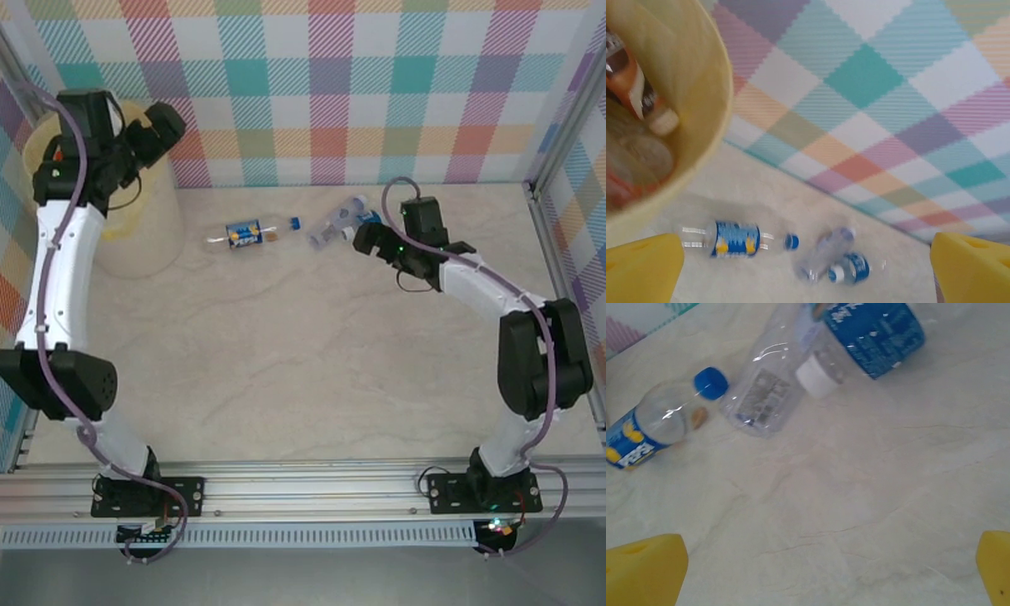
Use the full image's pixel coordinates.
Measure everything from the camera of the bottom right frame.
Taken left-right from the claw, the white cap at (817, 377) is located 0.8 cm to the left.
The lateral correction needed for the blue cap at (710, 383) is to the left.
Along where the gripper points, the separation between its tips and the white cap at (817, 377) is 14.4 cm.
